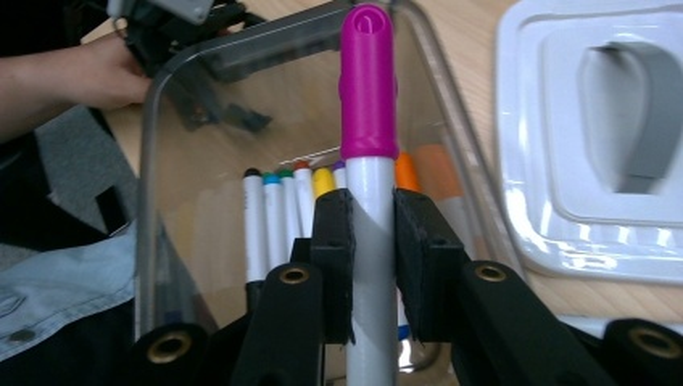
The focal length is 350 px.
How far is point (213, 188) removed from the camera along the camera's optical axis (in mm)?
311

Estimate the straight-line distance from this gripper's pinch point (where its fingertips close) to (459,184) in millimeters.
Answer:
61

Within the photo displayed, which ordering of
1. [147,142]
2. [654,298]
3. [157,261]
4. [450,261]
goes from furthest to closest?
[654,298], [147,142], [157,261], [450,261]

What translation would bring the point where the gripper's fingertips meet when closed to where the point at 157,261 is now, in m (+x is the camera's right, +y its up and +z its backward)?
(-0.095, -0.025, -0.050)

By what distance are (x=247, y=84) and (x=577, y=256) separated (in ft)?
0.823

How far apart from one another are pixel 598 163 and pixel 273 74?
0.778 ft

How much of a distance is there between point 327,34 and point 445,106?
0.091m

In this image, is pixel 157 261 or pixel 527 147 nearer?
pixel 157 261

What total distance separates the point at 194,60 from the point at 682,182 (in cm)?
32.5

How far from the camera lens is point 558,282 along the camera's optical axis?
9.39 inches

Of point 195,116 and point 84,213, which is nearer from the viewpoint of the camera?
point 195,116

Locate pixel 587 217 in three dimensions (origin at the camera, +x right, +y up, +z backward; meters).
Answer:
(0.170, -0.017, -0.240)

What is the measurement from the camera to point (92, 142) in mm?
1188

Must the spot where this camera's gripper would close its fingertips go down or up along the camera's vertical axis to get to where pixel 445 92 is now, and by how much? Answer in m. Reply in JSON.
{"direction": "up", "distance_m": 0.053}

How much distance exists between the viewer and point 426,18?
17.6cm

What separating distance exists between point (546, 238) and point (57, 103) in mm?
422

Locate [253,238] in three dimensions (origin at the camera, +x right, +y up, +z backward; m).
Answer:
(-0.062, -0.033, -0.249)

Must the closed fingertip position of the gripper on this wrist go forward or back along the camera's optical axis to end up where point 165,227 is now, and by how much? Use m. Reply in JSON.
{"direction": "forward", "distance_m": 0.062}

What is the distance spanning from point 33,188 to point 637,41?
0.608 meters

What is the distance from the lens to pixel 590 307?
0.230 meters

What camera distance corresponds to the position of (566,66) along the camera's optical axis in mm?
280

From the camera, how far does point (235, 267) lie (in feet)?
0.934

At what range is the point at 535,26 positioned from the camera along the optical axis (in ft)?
0.976

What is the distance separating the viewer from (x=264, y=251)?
0.251m

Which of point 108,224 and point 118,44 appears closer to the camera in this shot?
point 118,44

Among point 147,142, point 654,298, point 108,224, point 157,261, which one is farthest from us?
point 108,224

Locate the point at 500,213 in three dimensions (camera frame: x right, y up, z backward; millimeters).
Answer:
(62, -8, -137)
